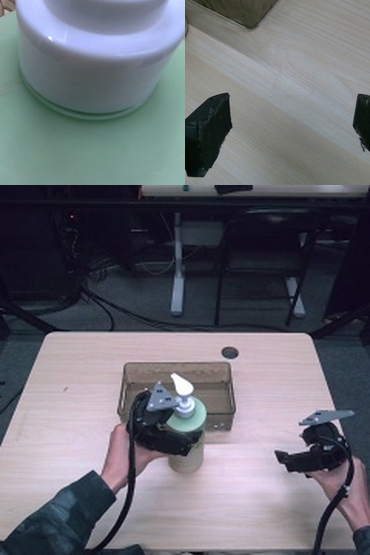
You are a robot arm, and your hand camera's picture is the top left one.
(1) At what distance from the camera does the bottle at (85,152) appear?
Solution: Approximately 2.2 in.
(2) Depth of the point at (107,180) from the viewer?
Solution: Approximately 2.1 in.
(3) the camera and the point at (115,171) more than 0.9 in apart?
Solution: Yes.
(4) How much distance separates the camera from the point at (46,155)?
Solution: Approximately 2.2 in.
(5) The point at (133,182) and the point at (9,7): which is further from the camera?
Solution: The point at (9,7).
